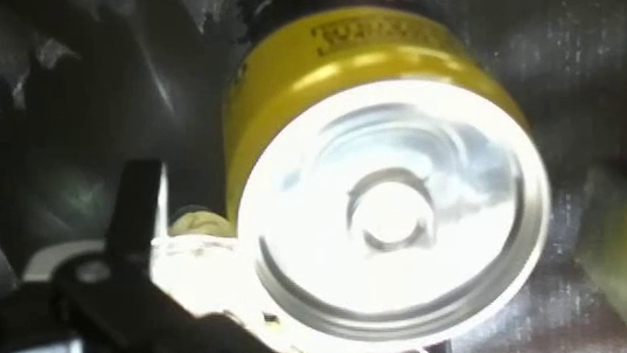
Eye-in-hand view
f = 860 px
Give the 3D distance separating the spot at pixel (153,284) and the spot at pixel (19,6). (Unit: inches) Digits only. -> 7.6
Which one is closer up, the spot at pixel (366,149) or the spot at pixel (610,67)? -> spot at pixel (366,149)
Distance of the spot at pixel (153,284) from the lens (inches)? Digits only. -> 4.5
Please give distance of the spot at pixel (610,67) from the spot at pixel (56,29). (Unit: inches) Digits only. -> 7.6
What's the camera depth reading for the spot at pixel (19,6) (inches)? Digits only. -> 10.9
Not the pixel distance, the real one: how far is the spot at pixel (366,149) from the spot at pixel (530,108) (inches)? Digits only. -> 7.0
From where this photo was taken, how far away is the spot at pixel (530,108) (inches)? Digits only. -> 12.4
